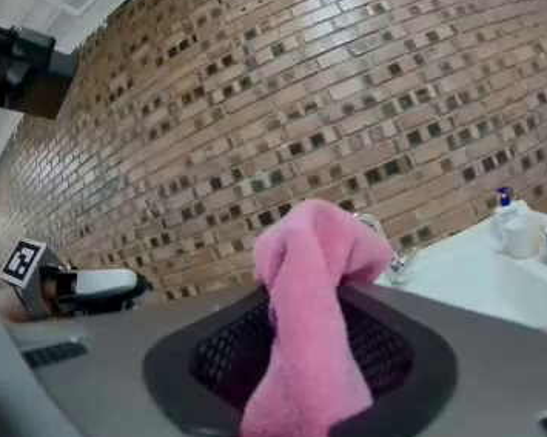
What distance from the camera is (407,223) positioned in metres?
0.70

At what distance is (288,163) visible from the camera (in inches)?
29.99

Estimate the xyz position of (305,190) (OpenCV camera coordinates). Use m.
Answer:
(0.107, -0.093, 0.766)

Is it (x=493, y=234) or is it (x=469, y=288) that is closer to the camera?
(x=469, y=288)

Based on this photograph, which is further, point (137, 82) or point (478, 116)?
point (137, 82)

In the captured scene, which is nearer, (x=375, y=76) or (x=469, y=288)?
(x=469, y=288)

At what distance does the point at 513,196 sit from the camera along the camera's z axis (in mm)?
568

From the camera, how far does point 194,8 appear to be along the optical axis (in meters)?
0.73

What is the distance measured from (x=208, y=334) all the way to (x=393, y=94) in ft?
2.62

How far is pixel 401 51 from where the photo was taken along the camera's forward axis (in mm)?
565

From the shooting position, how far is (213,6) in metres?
0.71

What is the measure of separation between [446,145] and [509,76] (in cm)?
38.6

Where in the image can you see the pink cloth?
(302,362)

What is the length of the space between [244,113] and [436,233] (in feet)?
2.59

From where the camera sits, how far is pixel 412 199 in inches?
26.58

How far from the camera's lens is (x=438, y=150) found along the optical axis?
0.61 metres

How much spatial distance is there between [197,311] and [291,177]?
711 millimetres

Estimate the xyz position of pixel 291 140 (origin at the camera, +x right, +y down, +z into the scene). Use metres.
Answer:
(0.059, -0.257, 0.741)
